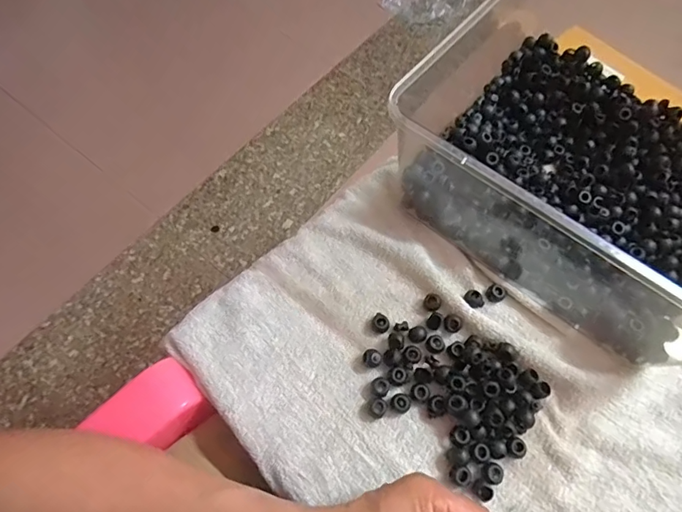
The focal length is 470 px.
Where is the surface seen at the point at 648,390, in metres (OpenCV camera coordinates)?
(0.254, 0.111, 0.384)

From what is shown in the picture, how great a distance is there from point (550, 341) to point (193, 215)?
0.803m

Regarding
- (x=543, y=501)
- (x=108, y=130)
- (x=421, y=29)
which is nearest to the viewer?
(x=543, y=501)

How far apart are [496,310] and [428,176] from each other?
5.21 inches

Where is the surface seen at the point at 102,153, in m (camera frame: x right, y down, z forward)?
(-0.630, -0.271, 1.229)

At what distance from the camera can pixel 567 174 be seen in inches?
18.20

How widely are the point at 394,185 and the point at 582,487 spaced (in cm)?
29.5

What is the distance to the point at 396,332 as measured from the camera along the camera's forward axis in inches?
15.46

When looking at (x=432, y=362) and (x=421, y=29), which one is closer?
(x=432, y=362)

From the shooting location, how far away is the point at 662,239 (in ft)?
1.395

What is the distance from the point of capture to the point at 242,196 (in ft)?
3.425

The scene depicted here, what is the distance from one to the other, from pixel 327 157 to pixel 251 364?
0.791 metres

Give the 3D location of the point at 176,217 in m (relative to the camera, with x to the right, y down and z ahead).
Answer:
(-0.355, -0.083, 1.006)

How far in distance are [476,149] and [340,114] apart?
0.777 m

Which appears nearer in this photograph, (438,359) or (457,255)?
(438,359)

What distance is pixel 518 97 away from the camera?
490 millimetres

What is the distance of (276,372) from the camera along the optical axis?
38.3 cm

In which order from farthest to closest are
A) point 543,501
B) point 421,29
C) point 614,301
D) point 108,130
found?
point 421,29 > point 108,130 > point 614,301 > point 543,501

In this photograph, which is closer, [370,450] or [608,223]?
[370,450]

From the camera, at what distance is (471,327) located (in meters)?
0.396

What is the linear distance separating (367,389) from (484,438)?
97 mm

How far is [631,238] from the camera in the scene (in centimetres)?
43.0

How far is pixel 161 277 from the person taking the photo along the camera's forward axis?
0.938 m
